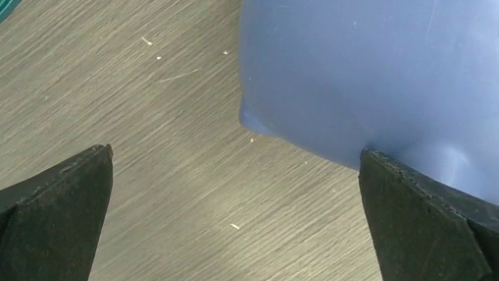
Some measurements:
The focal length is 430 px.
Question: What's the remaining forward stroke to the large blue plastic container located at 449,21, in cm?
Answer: 1.6cm

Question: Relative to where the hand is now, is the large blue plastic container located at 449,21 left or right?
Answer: right

